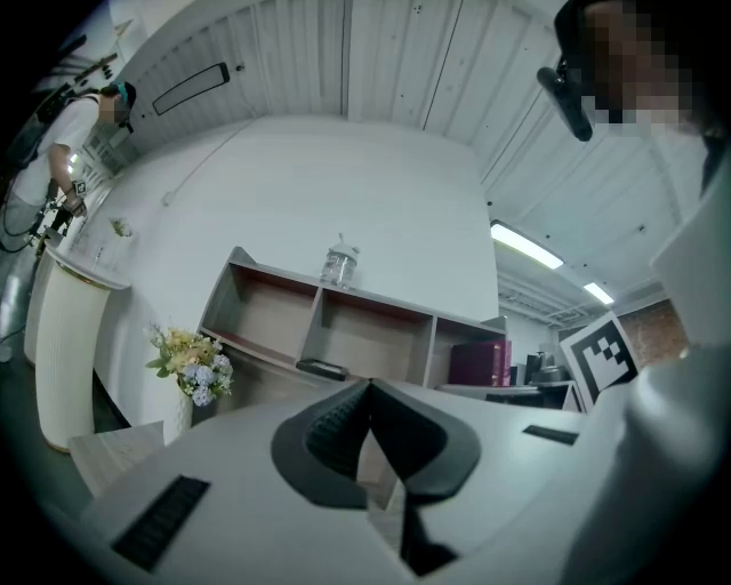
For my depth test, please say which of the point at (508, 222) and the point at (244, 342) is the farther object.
the point at (508, 222)
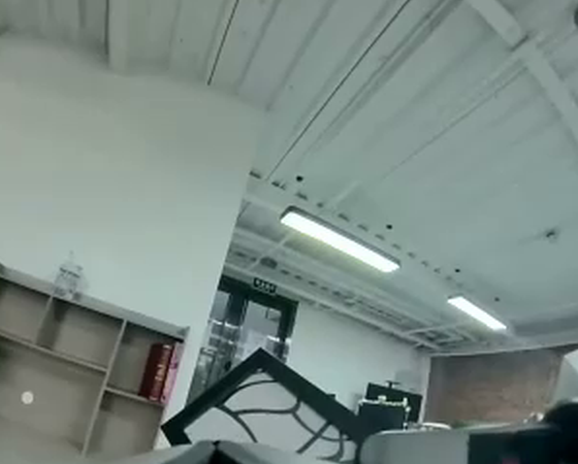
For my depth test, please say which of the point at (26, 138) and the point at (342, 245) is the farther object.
the point at (342, 245)
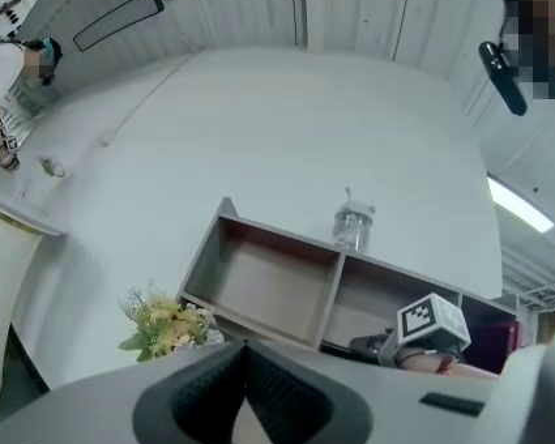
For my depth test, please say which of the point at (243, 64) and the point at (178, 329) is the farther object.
the point at (243, 64)
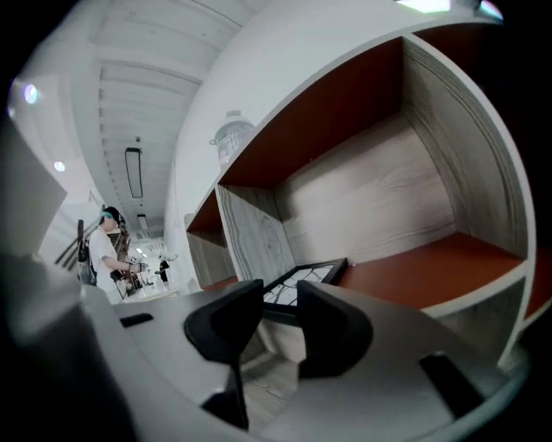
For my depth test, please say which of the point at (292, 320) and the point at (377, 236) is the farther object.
the point at (377, 236)
